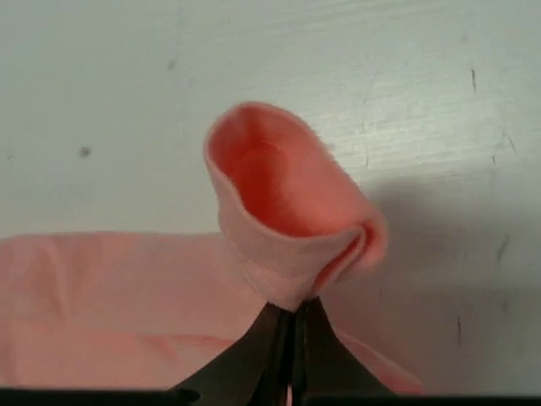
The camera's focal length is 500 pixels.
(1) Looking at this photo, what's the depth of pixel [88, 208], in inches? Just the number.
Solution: 12
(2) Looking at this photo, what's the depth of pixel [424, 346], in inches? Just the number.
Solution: 9
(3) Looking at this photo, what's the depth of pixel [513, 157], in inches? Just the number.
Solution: 9
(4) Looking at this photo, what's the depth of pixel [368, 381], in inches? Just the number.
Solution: 3
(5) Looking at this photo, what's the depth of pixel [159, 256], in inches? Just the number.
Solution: 11
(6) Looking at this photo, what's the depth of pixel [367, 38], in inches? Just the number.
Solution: 9
